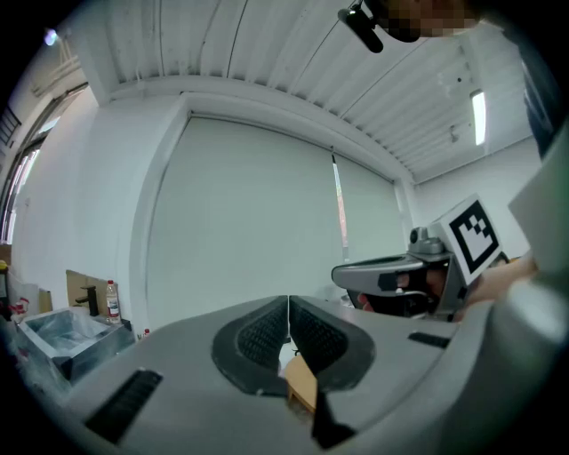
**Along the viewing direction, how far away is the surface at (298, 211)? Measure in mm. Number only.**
1261

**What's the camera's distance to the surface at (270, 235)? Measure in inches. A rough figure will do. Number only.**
43

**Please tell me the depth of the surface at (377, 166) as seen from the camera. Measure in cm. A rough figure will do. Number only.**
200

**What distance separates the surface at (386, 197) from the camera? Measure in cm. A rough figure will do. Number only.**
207

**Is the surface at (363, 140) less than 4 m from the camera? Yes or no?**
Yes

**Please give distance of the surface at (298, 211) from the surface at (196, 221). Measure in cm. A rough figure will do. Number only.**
87

